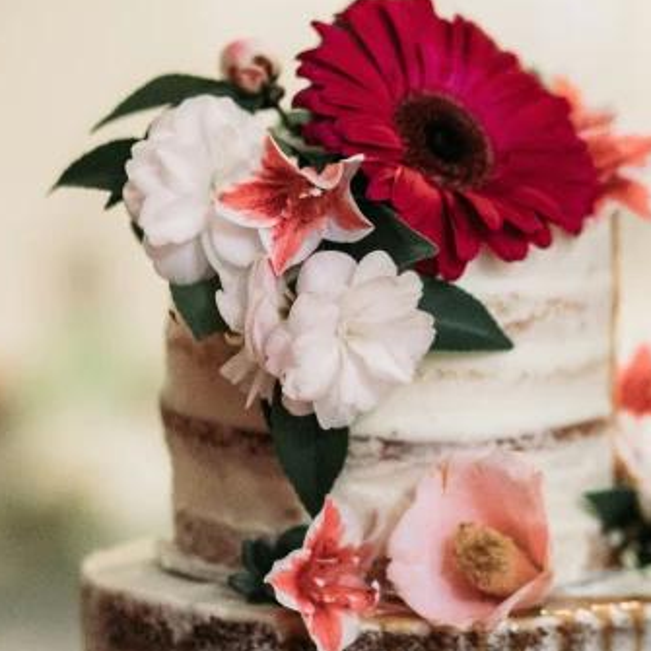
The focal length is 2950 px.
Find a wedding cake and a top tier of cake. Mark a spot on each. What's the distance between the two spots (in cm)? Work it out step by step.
Wedding cake: pixel (401, 626), depth ≈ 92.1 cm
Top tier of cake: pixel (418, 416), depth ≈ 93.8 cm
Difference in the image plane ≈ 6.6 cm
Depth difference = 93.8 - 92.1 = 1.7 cm
Total distance = √(difference in the image plane² + depth difference²) = √(6.6² + 1.7²) = 6.8 cm
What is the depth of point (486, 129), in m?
0.934
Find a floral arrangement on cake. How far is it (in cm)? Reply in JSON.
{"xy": [389, 296], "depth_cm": 88.8}
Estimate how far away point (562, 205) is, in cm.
93.9
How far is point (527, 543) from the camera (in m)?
0.923
